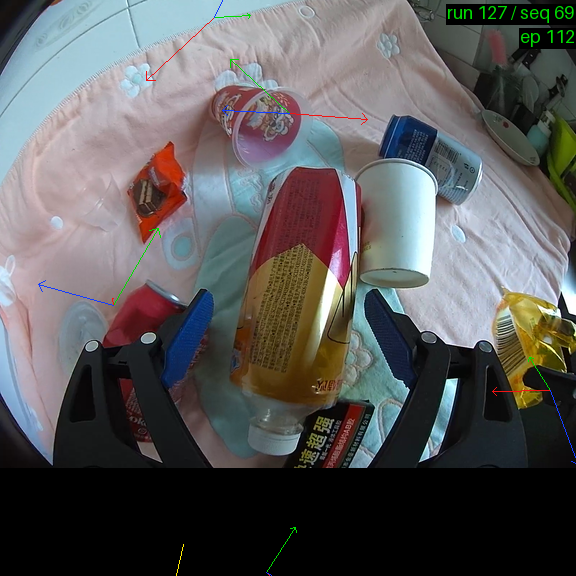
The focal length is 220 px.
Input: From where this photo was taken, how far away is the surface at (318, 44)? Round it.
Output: I'd estimate 22cm.
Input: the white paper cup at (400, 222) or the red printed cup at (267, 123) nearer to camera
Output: Should be the white paper cup.
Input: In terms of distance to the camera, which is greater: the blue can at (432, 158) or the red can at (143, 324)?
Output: The blue can.
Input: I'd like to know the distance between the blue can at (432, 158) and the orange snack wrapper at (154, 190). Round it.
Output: Straight line: 28cm.
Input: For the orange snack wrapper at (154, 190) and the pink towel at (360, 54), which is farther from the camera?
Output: That would be the pink towel.
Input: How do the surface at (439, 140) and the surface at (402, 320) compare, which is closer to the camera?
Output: the surface at (402, 320)
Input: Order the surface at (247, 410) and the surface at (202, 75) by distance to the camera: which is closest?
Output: The surface at (247, 410) is closest.
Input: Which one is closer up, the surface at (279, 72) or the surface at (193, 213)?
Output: The surface at (193, 213) sits closer.
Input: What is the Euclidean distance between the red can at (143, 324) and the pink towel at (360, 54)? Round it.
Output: About 40cm, straight-line.
